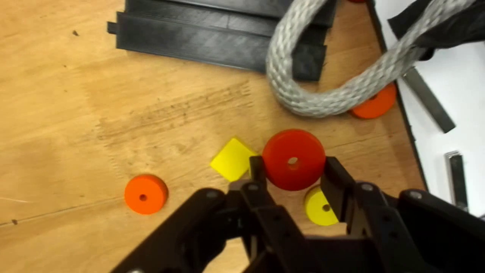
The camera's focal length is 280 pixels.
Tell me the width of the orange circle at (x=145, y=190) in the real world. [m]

0.04

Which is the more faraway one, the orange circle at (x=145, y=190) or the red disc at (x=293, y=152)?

orange circle

